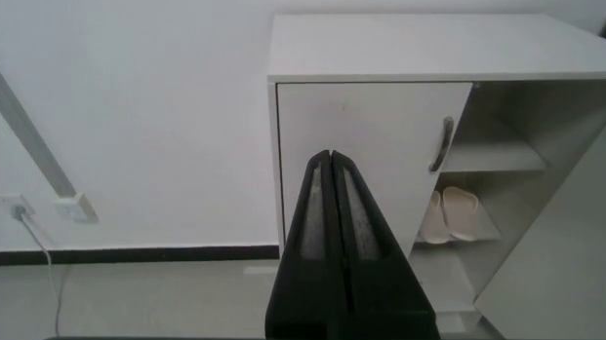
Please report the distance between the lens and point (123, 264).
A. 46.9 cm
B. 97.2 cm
B
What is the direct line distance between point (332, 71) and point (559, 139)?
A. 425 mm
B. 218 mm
A
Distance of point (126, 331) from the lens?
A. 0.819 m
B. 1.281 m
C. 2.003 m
A
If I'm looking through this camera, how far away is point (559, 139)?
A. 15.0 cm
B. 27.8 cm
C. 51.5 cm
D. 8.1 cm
C
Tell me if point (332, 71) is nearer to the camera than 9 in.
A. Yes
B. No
B
